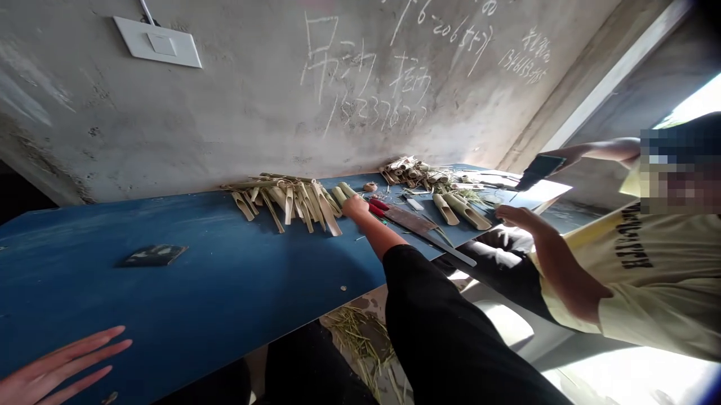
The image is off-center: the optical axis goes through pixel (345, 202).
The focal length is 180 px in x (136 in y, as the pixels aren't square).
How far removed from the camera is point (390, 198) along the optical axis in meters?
0.65

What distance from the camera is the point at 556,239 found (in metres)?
0.46

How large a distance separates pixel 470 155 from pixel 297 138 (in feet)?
4.67

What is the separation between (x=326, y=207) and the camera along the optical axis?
48.6cm

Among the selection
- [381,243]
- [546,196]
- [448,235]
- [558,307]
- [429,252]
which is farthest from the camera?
[546,196]

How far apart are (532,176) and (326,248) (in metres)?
0.69

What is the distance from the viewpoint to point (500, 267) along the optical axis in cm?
68.1

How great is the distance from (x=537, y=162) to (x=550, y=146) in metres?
1.44

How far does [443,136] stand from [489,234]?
81.6 cm

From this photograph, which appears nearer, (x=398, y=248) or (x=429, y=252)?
(x=398, y=248)

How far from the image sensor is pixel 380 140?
85.6 cm

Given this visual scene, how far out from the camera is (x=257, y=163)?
0.66 meters

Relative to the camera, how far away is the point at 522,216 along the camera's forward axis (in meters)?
0.50

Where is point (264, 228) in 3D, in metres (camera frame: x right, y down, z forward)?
(-0.198, 0.085, 0.430)

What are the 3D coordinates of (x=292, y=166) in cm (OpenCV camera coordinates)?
(-21.6, -19.4, 72.3)

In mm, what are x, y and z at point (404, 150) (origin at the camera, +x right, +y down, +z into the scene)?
(332, -383, 993)

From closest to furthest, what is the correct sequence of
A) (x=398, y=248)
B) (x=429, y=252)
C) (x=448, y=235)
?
1. (x=398, y=248)
2. (x=429, y=252)
3. (x=448, y=235)

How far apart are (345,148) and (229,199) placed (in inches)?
20.77

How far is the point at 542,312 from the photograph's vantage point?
2.036 feet

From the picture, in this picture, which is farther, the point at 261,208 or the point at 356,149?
the point at 356,149

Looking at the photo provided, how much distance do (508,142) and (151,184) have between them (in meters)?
2.37

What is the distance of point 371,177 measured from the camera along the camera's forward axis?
88.2 cm

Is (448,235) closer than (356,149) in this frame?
Yes
